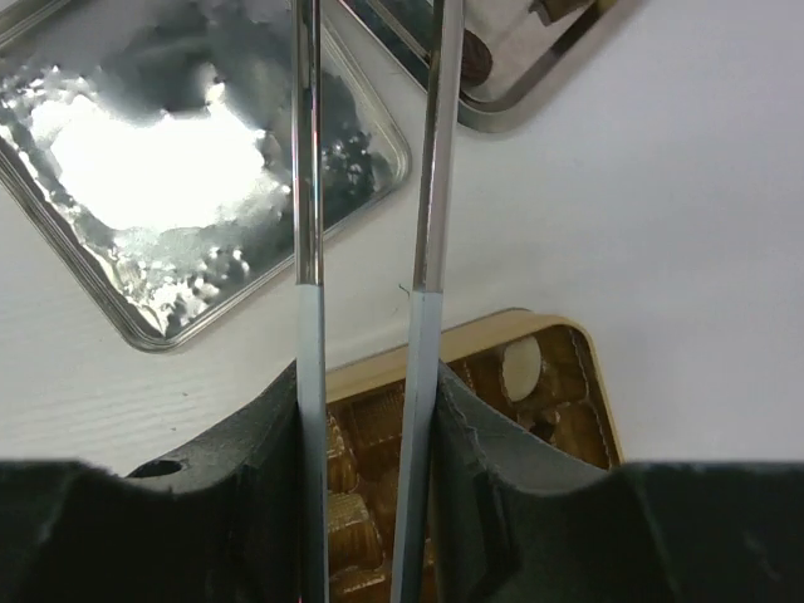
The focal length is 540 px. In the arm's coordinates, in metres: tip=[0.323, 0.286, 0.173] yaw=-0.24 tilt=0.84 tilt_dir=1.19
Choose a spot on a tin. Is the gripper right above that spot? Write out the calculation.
Tin: pixel (496, 329)
Going straight down, the gripper lands at: (326, 316)
Error right in the picture ~ 0.084 m
Error up in the picture ~ -0.004 m
Picture right, in the arm's axes = (cos(yaw), sin(yaw)) = (cos(-0.24), sin(-0.24)) = (0.971, -0.238)
Picture up, in the arm's axes = (-sin(yaw), cos(yaw)) = (0.238, 0.971)
Move = error right * picture right + error up * picture up = 0.084 * (0.971, -0.238) + (-0.004) * (0.238, 0.971) = (0.081, -0.024) m
Target = tip + move = (0.323, 0.286) + (0.081, -0.024) = (0.404, 0.262) m
Distance to move = sqrt(0.081**2 + (-0.024)**2) = 0.084 m
Lined up (within 0.02 m)? 0.084 >= 0.02, so no
